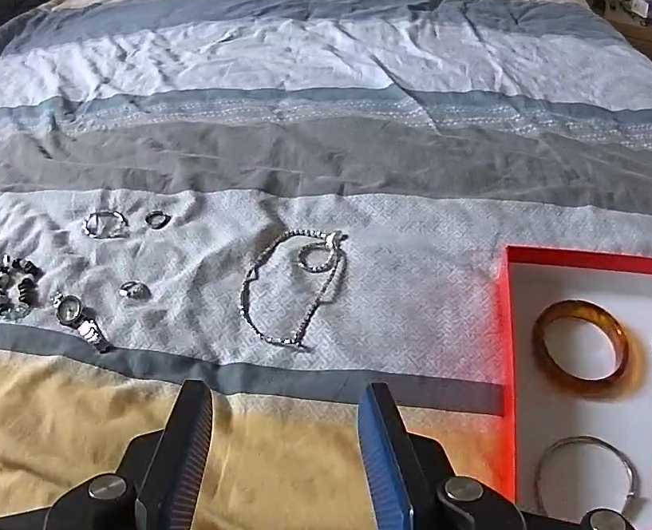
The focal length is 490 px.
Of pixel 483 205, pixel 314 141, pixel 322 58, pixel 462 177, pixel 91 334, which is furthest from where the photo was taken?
pixel 322 58

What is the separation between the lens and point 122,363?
1.049 ft

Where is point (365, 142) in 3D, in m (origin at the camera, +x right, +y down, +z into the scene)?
(0.043, -0.130, 0.512)

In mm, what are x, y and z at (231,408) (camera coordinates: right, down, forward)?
(-58, 90, 297)

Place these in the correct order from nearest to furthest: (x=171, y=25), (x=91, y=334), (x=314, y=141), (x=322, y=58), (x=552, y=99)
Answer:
1. (x=91, y=334)
2. (x=314, y=141)
3. (x=552, y=99)
4. (x=322, y=58)
5. (x=171, y=25)

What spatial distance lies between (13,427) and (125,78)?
606 mm

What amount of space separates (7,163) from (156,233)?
308 millimetres

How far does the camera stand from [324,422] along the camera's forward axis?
28.8 cm

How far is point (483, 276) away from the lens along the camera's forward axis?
36.8 centimetres

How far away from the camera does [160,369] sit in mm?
319

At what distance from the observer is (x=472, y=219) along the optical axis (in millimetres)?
404

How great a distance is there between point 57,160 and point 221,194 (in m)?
0.249

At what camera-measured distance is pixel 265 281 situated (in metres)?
0.373

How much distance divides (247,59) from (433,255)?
510mm

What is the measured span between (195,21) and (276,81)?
1.327ft

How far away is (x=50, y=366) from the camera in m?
0.312

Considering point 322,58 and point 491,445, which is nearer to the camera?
point 491,445

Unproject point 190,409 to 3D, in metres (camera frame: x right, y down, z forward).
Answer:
(-0.029, 0.031, 0.100)

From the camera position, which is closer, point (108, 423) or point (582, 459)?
point (582, 459)

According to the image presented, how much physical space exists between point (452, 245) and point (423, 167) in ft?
0.370

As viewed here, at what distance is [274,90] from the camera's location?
2.075ft

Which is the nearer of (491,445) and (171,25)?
(491,445)

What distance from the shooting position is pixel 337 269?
1.241ft
